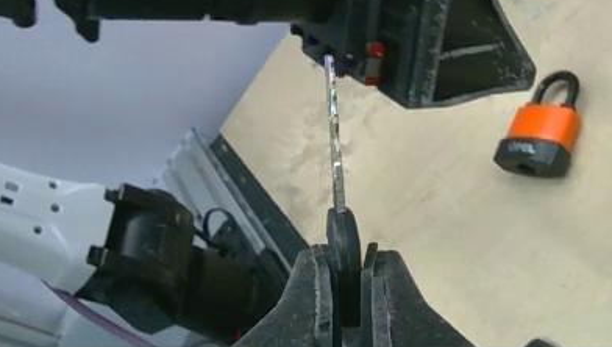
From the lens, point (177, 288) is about 0.50 metres away.
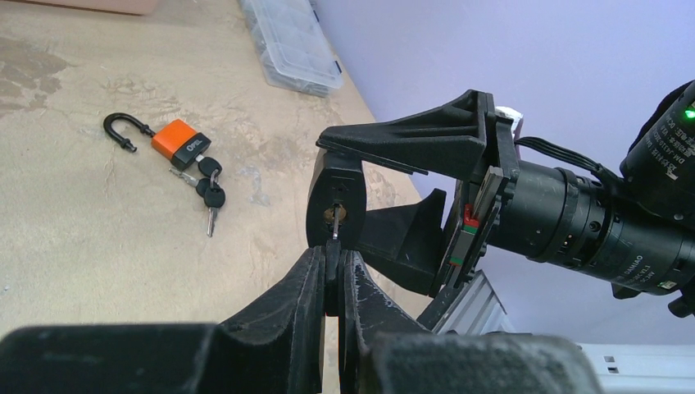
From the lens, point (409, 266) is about 0.21 metres away.
